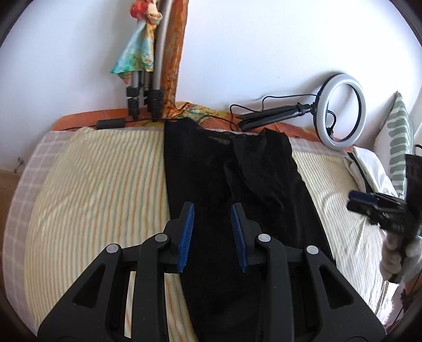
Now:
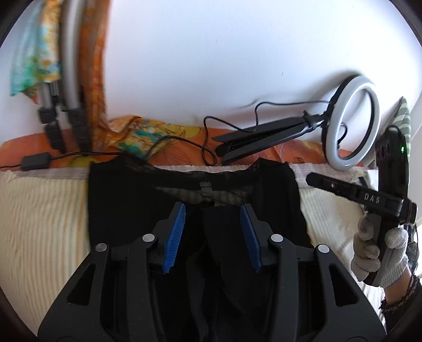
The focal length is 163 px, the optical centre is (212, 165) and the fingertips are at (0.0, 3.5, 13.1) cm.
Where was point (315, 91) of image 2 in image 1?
[304, 88]
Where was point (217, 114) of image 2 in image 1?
[239, 103]
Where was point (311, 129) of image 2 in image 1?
[301, 113]
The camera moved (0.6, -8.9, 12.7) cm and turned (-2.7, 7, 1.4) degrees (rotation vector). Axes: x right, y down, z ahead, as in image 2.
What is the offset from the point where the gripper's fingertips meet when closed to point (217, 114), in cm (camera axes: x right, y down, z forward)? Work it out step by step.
Same point in image 1: (239, 103)
Lens distortion: too large to triangulate
Depth ≈ 23.4 cm
Right of the camera ≈ 0.7 cm
Down from the camera ≈ -7.6 cm
From the fingertips = (right, down, depth) - fingertips = (0.7, -7.6, 23.4) - (0.0, 3.5, 13.1) = (0.7, -11.1, 10.3) cm
Between the fingers? no
